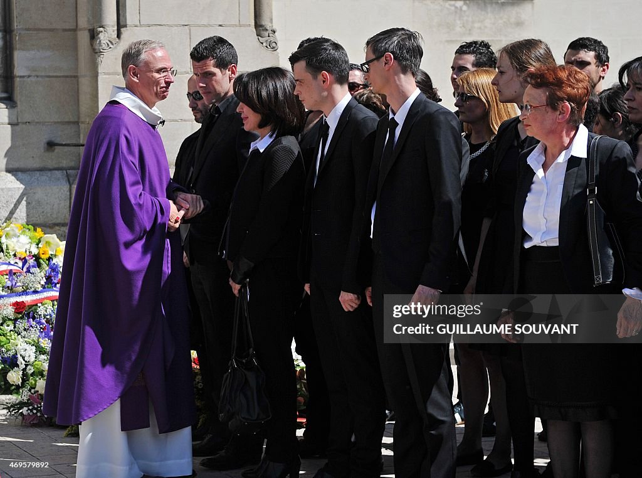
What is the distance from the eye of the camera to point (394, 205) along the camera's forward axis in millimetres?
4496

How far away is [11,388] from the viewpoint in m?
7.04

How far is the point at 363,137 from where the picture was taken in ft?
15.7

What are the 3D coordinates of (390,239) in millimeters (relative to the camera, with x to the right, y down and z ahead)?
(309, 1, 4473)

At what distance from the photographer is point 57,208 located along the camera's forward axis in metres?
8.91

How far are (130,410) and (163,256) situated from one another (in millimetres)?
791

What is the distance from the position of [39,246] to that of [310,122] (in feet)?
10.8

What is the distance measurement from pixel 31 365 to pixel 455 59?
3.65 meters

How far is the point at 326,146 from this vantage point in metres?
4.93

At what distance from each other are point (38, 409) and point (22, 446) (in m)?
0.52

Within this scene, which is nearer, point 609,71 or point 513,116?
point 513,116

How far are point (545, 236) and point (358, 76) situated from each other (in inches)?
101

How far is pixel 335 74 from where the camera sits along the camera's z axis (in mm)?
4926

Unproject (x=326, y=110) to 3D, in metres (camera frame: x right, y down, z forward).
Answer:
(0.03, -0.64, 4.97)

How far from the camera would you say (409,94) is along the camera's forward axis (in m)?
4.62

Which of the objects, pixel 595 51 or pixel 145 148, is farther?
pixel 595 51

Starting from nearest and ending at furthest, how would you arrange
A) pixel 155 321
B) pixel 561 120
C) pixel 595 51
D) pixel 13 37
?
pixel 561 120, pixel 155 321, pixel 595 51, pixel 13 37

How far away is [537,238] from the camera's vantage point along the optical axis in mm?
4312

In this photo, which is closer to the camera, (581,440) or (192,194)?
(581,440)

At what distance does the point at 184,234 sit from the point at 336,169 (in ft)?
5.04

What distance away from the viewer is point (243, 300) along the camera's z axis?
511 cm

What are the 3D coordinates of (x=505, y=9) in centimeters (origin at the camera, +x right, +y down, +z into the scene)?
(172, -214, 936)

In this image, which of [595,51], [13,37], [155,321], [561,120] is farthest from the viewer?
[13,37]
